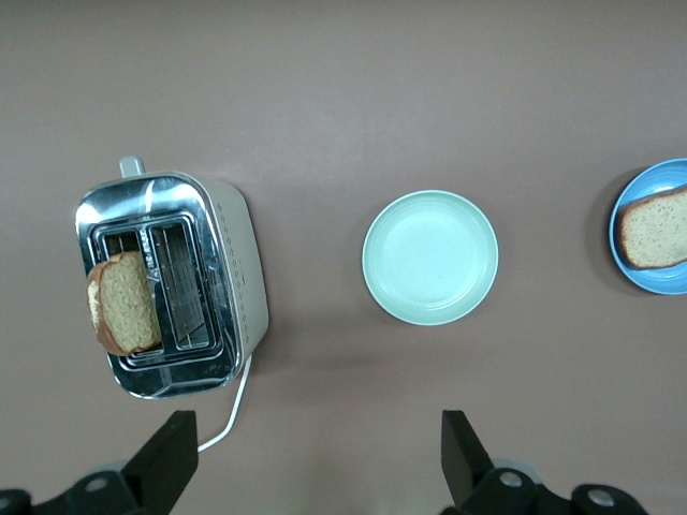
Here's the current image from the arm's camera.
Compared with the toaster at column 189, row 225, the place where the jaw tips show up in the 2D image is lower.
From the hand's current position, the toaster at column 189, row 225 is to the left.
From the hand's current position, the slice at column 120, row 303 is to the left.
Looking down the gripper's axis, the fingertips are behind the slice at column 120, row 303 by 266 millimeters.
